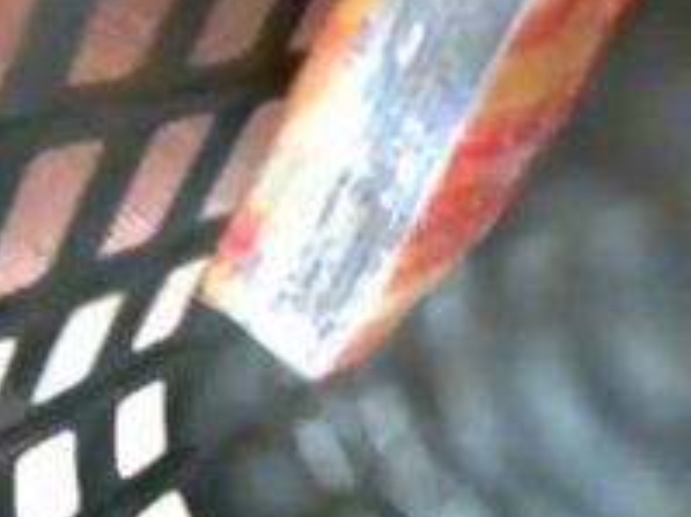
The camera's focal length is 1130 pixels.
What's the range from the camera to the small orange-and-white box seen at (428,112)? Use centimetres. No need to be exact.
Around 15 centimetres.
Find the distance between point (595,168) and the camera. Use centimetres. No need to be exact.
19 centimetres.
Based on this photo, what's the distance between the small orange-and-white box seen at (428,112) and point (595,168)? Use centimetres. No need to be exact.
That's roughly 5 centimetres.
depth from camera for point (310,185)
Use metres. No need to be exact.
0.16 metres, roughly.
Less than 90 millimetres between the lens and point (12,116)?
No.
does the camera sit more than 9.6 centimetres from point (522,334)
Yes.
